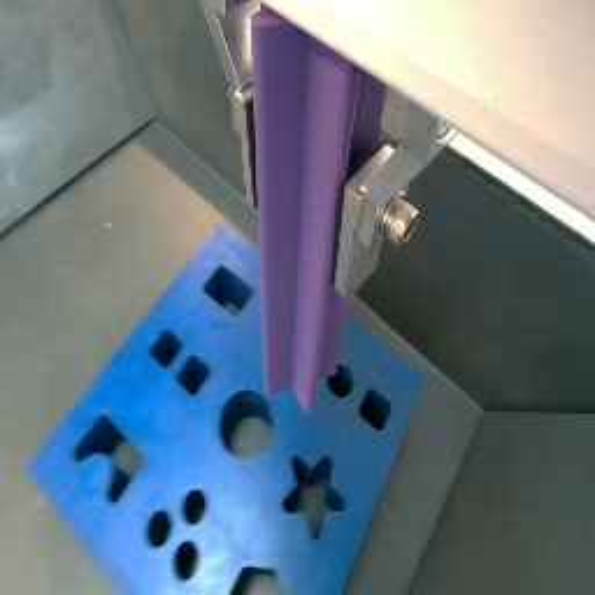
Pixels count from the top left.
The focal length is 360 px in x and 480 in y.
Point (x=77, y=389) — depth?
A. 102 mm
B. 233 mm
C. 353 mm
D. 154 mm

C.

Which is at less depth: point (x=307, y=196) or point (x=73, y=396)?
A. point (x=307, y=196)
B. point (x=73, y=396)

A.

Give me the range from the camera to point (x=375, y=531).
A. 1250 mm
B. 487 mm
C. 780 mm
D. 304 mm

D.

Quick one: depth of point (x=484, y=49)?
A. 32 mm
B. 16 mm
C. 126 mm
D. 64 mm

D.

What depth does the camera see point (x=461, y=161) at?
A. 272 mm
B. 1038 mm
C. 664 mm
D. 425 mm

A.

